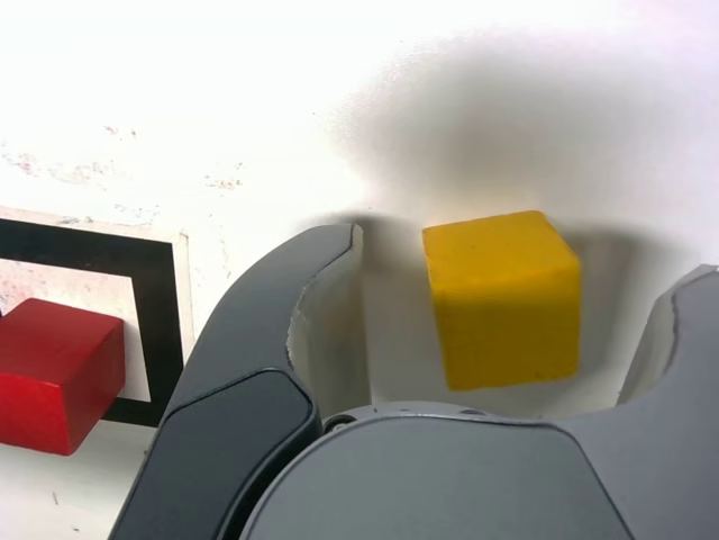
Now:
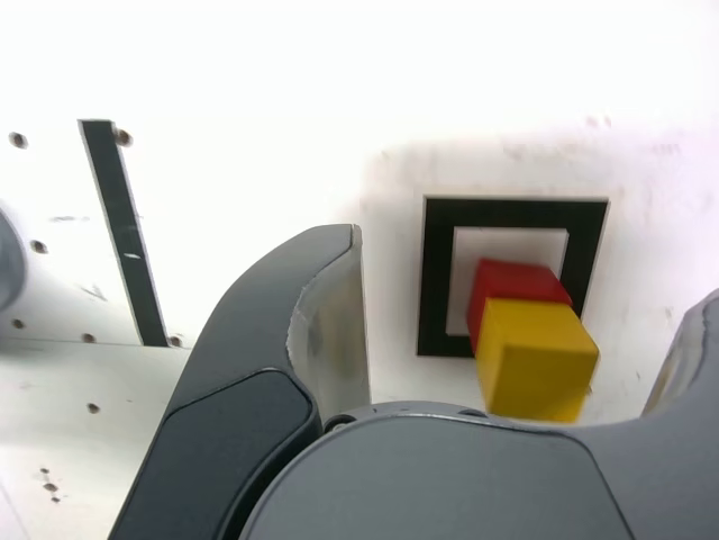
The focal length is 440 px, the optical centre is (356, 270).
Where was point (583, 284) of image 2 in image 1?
[173, 344]
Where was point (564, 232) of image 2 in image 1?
[126, 278]
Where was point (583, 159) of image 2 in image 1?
[118, 183]
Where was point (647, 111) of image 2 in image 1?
[183, 127]
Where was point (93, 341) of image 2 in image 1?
out of view
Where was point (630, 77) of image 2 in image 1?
[143, 72]
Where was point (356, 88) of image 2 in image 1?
out of view
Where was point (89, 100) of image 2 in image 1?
out of view
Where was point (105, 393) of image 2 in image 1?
out of view
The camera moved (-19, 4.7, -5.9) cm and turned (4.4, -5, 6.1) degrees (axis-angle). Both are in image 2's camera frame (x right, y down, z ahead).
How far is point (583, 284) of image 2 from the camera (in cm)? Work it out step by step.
Same point in image 1: (173, 344)
Lens distortion: small
Corrected for the turn = (173, 344) rotated by (-4.4, 5, -6.1) degrees = (224, 393)
Disparity in x = 224 − 583 = -359 px
Pixels from centre = 224 − 356 = -132 px
Depth = (focal length × move right − pixels from centre × move ahead) / disparity = (440 × (-19) − (-132) × (-5.9)) / (-359) = (-8360 − 778.8) / (-359) = -9138.8 / (-359) = 25.5 cm
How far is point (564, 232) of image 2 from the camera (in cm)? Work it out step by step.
Same point in image 1: (126, 278)
Lens distortion: small
Corrected for the turn = (126, 278) rotated by (-4.4, 5, -6.1) degrees = (175, 333)
Disparity in x = 175 − 564 = -389 px
Pixels from centre = 175 − 356 = -181 px
Depth = (focal length × move right − pixels from centre × move ahead) / disparity = (440 × (-19) − (-181) × (-5.9)) / (-389) = (-8360 − 1067.9) / (-389) = -9427.9 / (-389) = 24.2 cm
